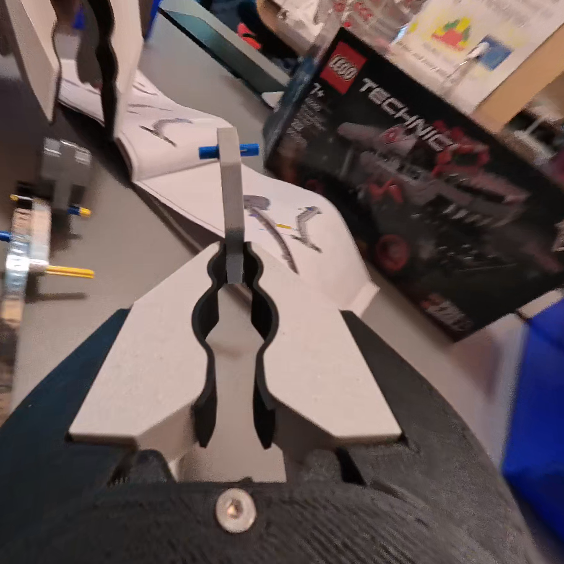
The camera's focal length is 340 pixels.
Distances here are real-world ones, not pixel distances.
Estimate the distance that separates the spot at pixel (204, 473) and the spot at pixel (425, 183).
27.1cm

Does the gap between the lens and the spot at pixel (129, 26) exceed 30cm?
no

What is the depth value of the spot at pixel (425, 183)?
29.9cm

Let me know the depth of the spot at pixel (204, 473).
15.7cm

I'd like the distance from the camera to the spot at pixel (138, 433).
6.1cm

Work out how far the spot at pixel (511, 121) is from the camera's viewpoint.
176.2cm

